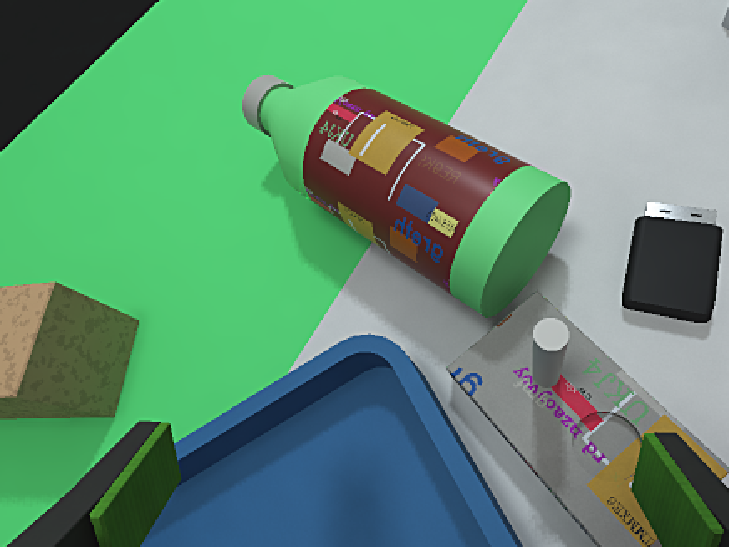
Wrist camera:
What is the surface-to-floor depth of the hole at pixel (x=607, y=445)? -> 0.3 centimetres
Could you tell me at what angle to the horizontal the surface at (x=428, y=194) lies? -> 21°
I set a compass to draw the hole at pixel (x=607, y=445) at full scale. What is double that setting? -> 2.4 centimetres
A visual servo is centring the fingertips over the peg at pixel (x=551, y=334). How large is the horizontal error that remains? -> 5.1 centimetres
